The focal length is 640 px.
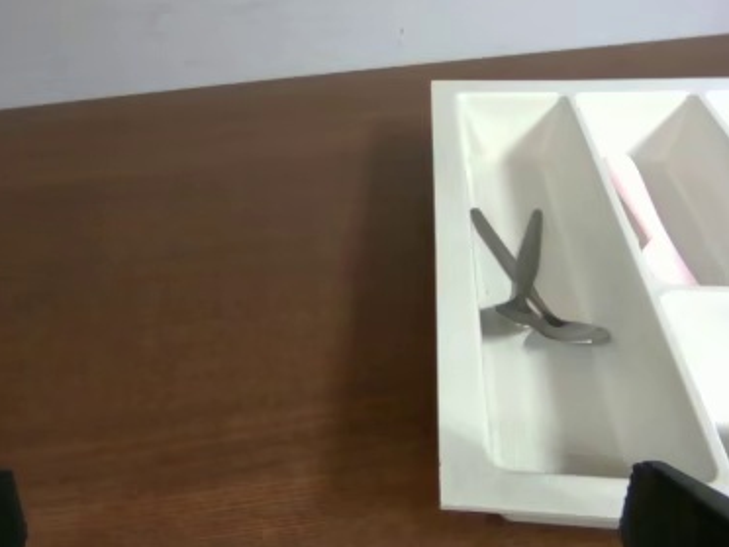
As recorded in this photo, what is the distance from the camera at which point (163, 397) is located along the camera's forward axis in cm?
30.4

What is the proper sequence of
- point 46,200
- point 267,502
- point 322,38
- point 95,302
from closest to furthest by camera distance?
point 267,502 → point 95,302 → point 46,200 → point 322,38

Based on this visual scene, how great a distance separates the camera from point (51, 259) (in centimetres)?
39.0

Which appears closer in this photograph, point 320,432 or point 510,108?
point 320,432

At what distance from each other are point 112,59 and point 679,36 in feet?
1.779

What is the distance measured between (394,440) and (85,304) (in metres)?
0.196

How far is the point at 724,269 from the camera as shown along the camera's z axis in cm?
36.3

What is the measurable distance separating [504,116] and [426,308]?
17.4 cm

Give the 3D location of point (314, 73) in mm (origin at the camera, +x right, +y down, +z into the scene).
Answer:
(-48, -189, 599)

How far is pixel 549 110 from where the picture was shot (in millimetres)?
443

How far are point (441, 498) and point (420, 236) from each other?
0.200m

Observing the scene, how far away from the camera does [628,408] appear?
287 mm

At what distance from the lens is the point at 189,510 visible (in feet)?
0.850

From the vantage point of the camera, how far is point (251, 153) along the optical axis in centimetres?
48.4

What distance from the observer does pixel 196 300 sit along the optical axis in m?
0.358

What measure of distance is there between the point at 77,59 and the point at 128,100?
0.056 m

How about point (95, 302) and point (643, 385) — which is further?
point (95, 302)

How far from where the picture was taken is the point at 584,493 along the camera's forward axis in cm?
23.0

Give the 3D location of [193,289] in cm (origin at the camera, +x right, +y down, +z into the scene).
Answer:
(-10.0, 0.9, 36.5)

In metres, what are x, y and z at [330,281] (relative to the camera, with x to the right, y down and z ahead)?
(-0.020, 0.004, 0.368)

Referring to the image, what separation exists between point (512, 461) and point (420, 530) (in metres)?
0.055

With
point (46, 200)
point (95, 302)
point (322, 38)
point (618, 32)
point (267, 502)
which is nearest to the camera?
point (267, 502)

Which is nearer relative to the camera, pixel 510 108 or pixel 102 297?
pixel 102 297
